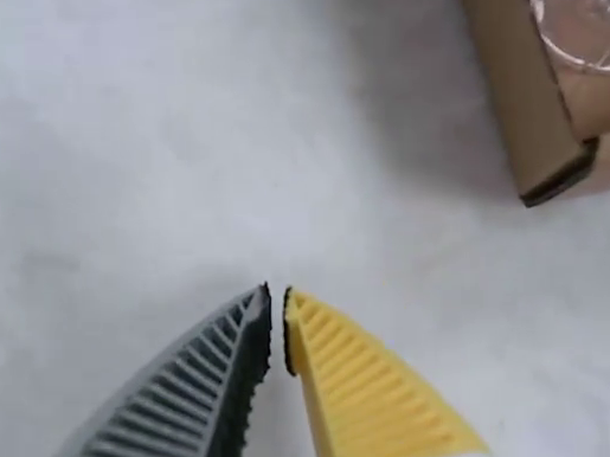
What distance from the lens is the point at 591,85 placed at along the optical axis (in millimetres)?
139

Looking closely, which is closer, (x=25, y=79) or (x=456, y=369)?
(x=456, y=369)

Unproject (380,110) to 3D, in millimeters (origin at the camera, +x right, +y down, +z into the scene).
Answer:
(21, -33, 148)

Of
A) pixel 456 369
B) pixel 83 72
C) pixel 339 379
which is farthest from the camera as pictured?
pixel 83 72

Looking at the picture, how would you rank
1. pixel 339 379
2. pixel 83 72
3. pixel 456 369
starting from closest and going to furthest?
1. pixel 339 379
2. pixel 456 369
3. pixel 83 72

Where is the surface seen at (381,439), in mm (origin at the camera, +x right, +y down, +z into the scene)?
(13, 35, 89)

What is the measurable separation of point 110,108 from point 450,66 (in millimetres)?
102

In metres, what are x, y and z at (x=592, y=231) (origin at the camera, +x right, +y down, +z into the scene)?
(0.073, 0.001, 0.135)

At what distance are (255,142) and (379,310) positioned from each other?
59 mm

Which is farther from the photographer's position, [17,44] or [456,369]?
[17,44]

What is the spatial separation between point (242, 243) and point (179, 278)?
0.068 feet

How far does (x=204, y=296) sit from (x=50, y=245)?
2.04 inches

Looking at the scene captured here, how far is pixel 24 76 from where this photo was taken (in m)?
0.172

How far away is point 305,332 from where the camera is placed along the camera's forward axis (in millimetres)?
116

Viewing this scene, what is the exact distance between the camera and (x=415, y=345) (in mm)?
137

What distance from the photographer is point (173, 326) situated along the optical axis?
0.493 ft

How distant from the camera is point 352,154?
14.8 centimetres

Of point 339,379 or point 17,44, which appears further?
point 17,44

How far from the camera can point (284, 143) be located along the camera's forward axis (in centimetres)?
15.2

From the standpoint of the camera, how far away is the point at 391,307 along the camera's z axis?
139 mm

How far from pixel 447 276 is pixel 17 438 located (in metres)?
0.129

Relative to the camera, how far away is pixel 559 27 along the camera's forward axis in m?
0.142

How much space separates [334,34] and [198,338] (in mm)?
95
